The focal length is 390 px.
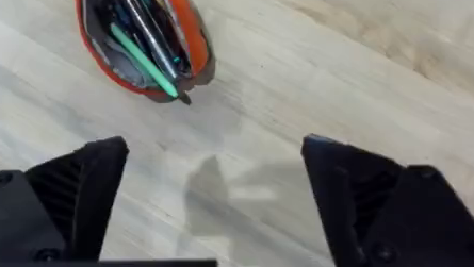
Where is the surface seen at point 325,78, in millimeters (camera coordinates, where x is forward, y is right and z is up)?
(439, 98, 62)

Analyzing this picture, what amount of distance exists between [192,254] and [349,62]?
27.6 cm

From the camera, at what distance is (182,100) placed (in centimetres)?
44.2

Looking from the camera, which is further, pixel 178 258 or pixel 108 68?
pixel 178 258

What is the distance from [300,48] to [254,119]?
0.312ft

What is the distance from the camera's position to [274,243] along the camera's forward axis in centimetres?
43.1

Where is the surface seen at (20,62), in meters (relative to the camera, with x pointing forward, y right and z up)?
(0.449, -0.260, 0.086)

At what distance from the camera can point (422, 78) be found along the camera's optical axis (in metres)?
0.44

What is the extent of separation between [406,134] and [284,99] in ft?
0.44

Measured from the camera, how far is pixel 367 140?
1.427 ft

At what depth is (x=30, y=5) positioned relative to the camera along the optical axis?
45.3 cm

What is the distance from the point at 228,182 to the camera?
0.44 m

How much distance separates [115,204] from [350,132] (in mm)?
274

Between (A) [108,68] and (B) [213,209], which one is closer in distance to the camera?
(A) [108,68]

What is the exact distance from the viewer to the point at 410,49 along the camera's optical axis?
1.439 feet

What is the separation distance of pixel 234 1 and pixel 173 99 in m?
0.13

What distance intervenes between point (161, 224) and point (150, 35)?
0.21 metres

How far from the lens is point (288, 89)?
439mm

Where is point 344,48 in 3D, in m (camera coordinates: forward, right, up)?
(0.441, 0.119, 0.095)

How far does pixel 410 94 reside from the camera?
0.44m
